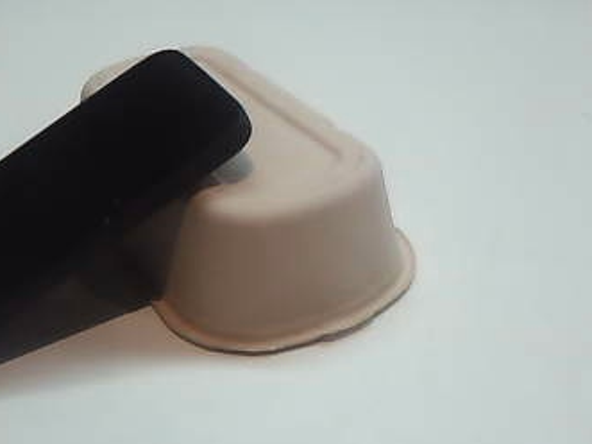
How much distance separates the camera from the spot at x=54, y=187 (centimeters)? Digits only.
31
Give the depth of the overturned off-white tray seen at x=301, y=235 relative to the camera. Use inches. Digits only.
12
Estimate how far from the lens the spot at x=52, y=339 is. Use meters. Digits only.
0.30
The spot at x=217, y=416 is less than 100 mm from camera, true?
No
